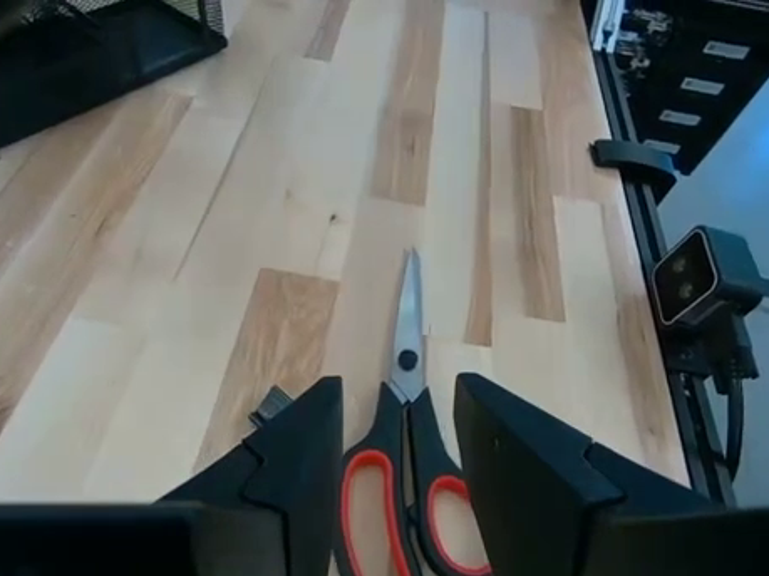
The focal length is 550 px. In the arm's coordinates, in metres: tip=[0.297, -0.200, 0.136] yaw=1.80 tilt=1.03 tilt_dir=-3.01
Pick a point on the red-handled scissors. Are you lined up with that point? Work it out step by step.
Red-handled scissors: pixel (401, 452)
Spot straight below the gripper: (320, 571)
Offset right in the picture ~ 0.035 m
Offset up in the picture ~ 0.051 m
Picture right, in the arm's axes = (cos(yaw), sin(yaw)) = (cos(1.80), sin(1.80)) = (-0.227, 0.974)
Picture up, in the arm's axes = (-sin(yaw), cos(yaw)) = (-0.974, -0.227)
Move = offset right * picture right + offset up * picture up = 0.035 * (-0.227, 0.974) + 0.051 * (-0.974, -0.227) = (-0.058, 0.023) m
Goal = tip + move = (0.297, -0.200) + (-0.058, 0.023) = (0.239, -0.177) m
Length of the move = sqrt((-0.058)**2 + 0.023**2) = 0.062 m
Lined up (within 0.02 m)? 0.062 >= 0.02, so no
